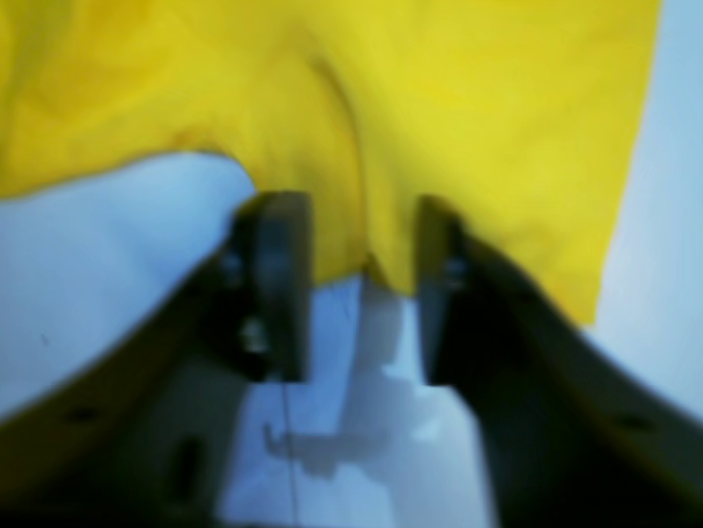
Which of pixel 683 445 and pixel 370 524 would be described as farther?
pixel 370 524

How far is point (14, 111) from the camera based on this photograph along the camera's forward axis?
0.166 metres

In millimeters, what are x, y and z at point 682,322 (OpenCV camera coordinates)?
(147, 26, 190)

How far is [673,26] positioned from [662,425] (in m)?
0.190

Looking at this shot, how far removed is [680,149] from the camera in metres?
0.181

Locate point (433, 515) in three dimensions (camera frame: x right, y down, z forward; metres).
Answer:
(0.040, 0.122, 0.210)

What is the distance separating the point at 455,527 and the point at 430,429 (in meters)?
0.050

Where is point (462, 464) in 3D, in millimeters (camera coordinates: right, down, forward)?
(53, 95, 206)

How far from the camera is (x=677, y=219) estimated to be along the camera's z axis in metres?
0.185

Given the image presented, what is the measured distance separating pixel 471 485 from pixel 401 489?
33 millimetres

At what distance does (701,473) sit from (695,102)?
0.629 ft

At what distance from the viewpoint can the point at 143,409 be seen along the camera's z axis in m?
0.060

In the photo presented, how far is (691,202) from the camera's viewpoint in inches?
7.23

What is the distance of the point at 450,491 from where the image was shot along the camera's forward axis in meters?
0.208

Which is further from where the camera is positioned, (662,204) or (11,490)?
(662,204)

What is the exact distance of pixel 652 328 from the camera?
0.629 feet

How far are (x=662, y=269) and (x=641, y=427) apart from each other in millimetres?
168

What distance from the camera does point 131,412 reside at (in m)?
0.058

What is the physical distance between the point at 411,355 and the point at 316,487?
0.085m

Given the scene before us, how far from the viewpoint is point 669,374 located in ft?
0.633
